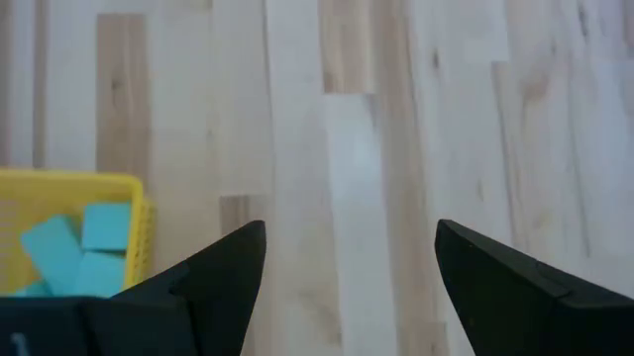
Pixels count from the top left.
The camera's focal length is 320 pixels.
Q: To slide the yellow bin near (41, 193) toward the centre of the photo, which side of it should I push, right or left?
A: left
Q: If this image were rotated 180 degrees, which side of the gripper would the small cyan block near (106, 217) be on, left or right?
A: right
